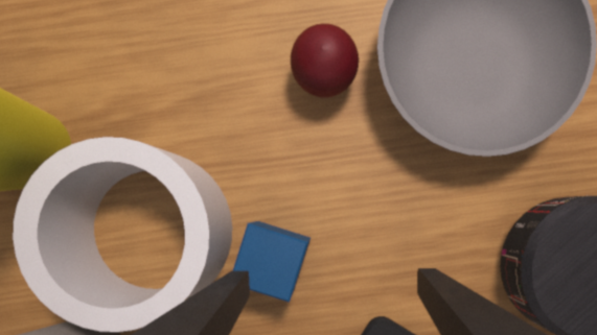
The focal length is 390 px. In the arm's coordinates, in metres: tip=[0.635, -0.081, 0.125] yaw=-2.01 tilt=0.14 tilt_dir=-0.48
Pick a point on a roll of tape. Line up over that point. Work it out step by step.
Roll of tape: pixel (70, 239)
Spot straight below the gripper: (331, 251)
Error right in the picture ≈ -0.151 m
Error up in the picture ≈ 0.012 m
Picture right, in the arm's axes = (cos(yaw), sin(yaw)) = (cos(-2.01), sin(-2.01)) = (-0.425, -0.905)
Picture up, in the arm's axes = (-sin(yaw), cos(yaw)) = (0.905, -0.425)
Move = error right × picture right + error up × picture up = -0.151 × (-0.425, -0.905) + 0.012 × (0.905, -0.425) = (0.075, 0.132) m
New position = tip + move = (0.635, -0.081) + (0.075, 0.132) = (0.710, 0.051) m
Distance to move = √(0.075² + 0.132²) = 0.152 m
Already lined up (within 0.02 m)? 0.152 ≥ 0.02, so no
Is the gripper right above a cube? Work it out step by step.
Cube: pixel (272, 259)
Spot straight below the gripper: (331, 251)
Error right in the picture ≈ -0.033 m
Error up in the picture ≈ 0.000 m
Picture right, in the arm's axes = (cos(yaw), sin(yaw)) = (cos(-2.01), sin(-2.01)) = (-0.425, -0.905)
Picture up, in the arm's axes = (-sin(yaw), cos(yaw)) = (0.905, -0.425)
Move = error right × picture right + error up × picture up = -0.033 × (-0.425, -0.905) + 0.000 × (0.905, -0.425) = (0.014, 0.030) m
New position = tip + move = (0.635, -0.081) + (0.014, 0.030) = (0.649, -0.051) m
Distance to move = √(0.014² + 0.030²) = 0.033 m
Lined up (within 0.02 m)? 0.033 ≥ 0.02, so no
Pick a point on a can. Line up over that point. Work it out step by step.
Can: pixel (587, 268)
Spot straight below the gripper: (331, 251)
Error right in the picture ≈ 0.140 m
Error up in the picture ≈ -0.007 m
Picture right, in the arm's axes = (cos(yaw), sin(yaw)) = (cos(-2.01), sin(-2.01)) = (-0.425, -0.905)
Picture up, in the arm's axes = (-sin(yaw), cos(yaw)) = (0.905, -0.425)
Move = error right × picture right + error up × picture up = 0.140 × (-0.425, -0.905) + (-0.007) × (0.905, -0.425) = (-0.066, -0.124) m
New position = tip + move = (0.635, -0.081) + (-0.066, -0.124) = (0.569, -0.205) m
Distance to move = √((-0.066)² + (-0.124)²) = 0.140 m
Already lined up (within 0.02 m)? 0.140 ≥ 0.02, so no
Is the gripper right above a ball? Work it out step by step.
Ball: pixel (324, 60)
Spot straight below the gripper: (331, 251)
Error right in the picture ≈ -0.004 m
Error up in the picture ≈ 0.107 m
Picture right, in the arm's axes = (cos(yaw), sin(yaw)) = (cos(-2.01), sin(-2.01)) = (-0.425, -0.905)
Picture up, in the arm's axes = (-sin(yaw), cos(yaw)) = (0.905, -0.425)
Move = error right × picture right + error up × picture up = -0.004 × (-0.425, -0.905) + 0.107 × (0.905, -0.425) = (0.099, -0.042) m
New position = tip + move = (0.635, -0.081) + (0.099, -0.042) = (0.734, -0.123) m
Distance to move = √(0.099² + (-0.042)²) = 0.108 m
Lined up (within 0.02 m)? 0.108 ≥ 0.02, so no
